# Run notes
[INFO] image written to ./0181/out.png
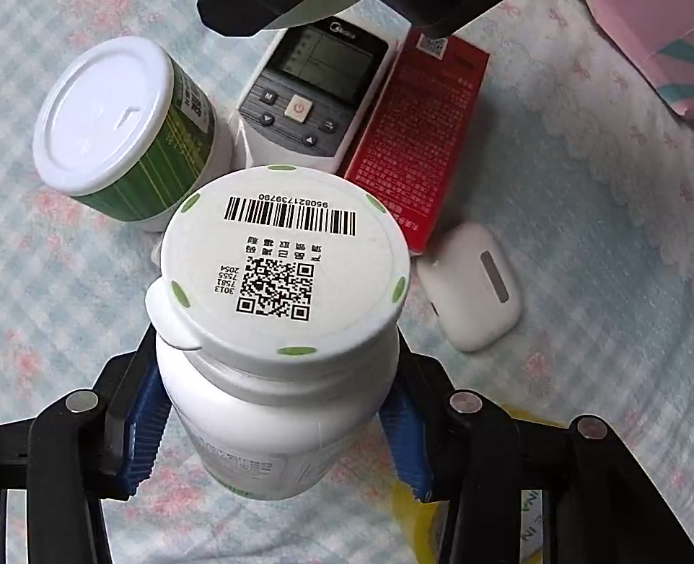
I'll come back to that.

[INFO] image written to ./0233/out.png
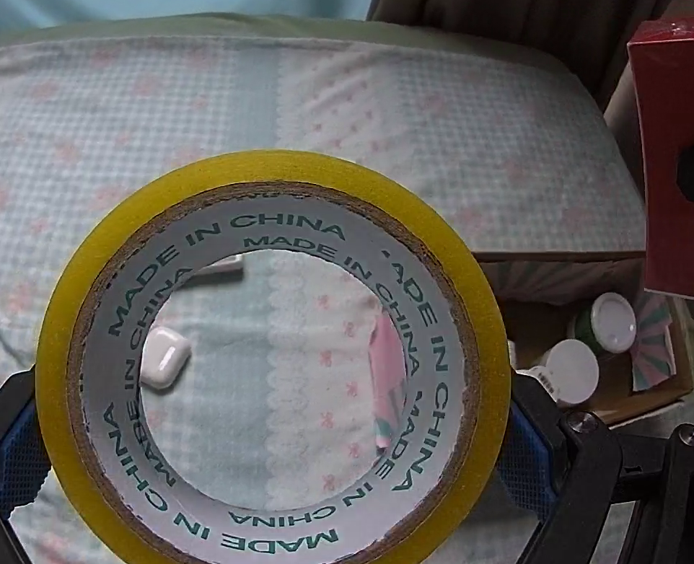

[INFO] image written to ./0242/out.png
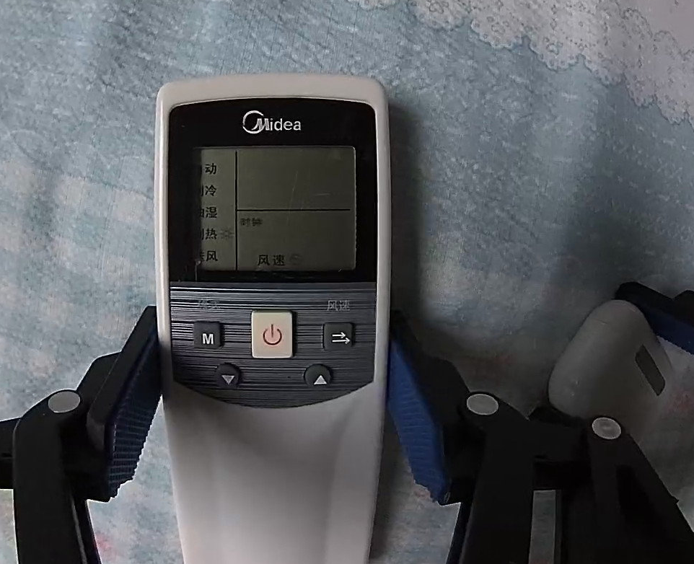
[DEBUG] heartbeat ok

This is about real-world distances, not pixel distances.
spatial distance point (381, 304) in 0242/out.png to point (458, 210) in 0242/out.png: 3.6 cm
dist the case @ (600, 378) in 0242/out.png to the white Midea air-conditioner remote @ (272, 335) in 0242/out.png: 10.2 cm
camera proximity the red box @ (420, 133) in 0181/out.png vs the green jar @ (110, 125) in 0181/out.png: the green jar
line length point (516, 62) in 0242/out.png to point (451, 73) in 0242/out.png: 2.4 cm
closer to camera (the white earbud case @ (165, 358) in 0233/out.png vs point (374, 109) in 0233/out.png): the white earbud case @ (165, 358) in 0233/out.png
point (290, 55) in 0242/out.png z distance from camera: 10.7 cm
